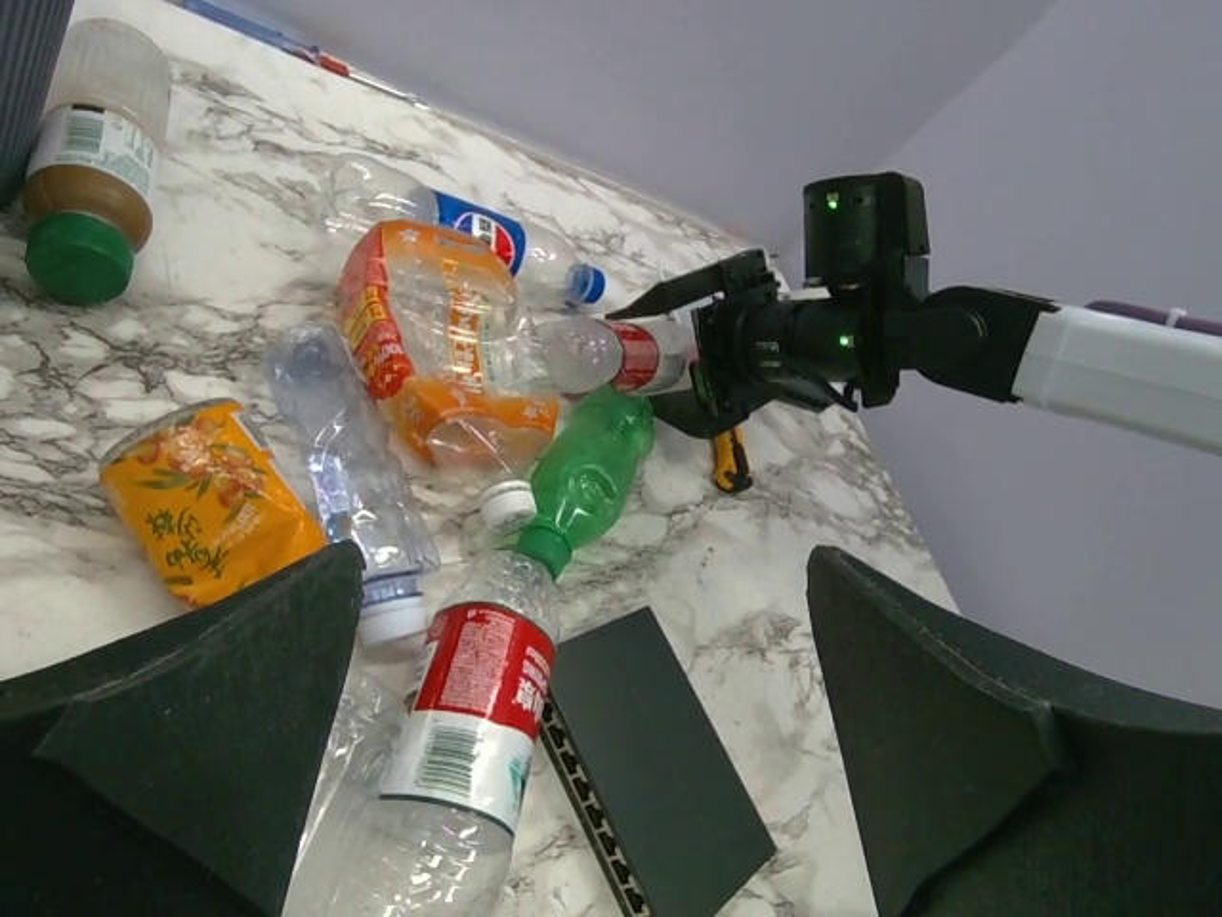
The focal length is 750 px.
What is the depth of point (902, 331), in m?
0.430
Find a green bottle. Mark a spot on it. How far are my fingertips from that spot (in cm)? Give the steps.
Where the fingertips would meet: pixel (583, 563), depth ≈ 14.9 cm
Green bottle: pixel (583, 476), depth ≈ 44.8 cm
Forward = object depth − fingertip depth = 44.8 − 14.9 = 29.9 cm
Right of the fingertips ≈ -1.4 cm
Down from the fingertips ≈ -1.4 cm
Straight-line distance = √(forward² + right² + down²) = √(29.9² + (-1.4)² + (-1.4)²) = 30.0 cm
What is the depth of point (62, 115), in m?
0.358
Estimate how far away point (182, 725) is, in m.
0.087
